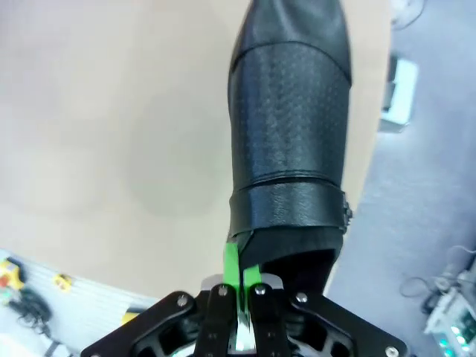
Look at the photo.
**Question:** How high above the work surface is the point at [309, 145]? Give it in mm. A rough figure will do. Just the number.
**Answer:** 180

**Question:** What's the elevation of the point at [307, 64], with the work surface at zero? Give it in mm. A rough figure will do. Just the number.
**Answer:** 162

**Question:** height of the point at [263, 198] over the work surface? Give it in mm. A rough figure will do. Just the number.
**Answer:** 192

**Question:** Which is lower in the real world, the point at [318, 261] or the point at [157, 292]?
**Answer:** point at [157, 292]

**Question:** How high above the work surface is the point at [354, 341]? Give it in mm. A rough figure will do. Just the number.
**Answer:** 250

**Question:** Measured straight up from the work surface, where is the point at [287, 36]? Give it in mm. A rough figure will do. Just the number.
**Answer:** 157

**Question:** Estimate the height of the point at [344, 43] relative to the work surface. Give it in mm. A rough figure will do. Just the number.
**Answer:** 145

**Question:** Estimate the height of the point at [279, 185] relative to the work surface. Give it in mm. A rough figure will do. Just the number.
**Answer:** 191

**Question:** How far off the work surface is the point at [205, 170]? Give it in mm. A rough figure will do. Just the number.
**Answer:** 0

